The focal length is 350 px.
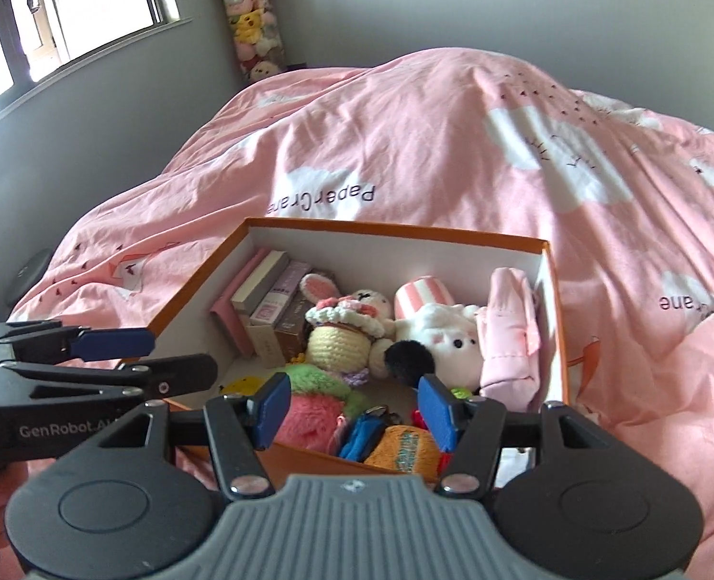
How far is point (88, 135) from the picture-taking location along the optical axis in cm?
103.6

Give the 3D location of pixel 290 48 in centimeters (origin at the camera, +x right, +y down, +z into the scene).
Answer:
(-39.2, -142.9, 174.5)

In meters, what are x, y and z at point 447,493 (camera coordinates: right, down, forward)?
(0.016, 0.035, 0.054)

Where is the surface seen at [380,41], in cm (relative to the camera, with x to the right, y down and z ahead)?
(12.8, -133.1, 158.6)

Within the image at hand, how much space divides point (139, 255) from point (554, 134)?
0.628m

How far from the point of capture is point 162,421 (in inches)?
2.92

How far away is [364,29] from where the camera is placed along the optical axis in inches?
61.27

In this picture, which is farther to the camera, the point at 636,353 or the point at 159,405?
the point at 636,353

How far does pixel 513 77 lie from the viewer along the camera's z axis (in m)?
0.490

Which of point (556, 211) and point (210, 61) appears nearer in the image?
point (556, 211)

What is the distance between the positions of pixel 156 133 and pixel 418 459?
171.8 cm

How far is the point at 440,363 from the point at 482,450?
193 millimetres

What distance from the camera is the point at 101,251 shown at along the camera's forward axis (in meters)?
0.463

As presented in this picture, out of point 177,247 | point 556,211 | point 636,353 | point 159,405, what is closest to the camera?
point 159,405

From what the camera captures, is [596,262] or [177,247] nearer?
[596,262]

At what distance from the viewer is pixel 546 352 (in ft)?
0.733

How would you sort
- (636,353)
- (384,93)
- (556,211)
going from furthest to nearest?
1. (384,93)
2. (556,211)
3. (636,353)

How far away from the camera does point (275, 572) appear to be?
0.115ft

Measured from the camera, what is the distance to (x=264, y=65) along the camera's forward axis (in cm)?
169.7

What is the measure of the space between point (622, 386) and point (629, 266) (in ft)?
0.519

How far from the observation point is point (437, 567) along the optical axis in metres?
0.035

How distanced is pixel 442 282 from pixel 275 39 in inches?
78.77

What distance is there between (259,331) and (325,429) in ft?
0.397
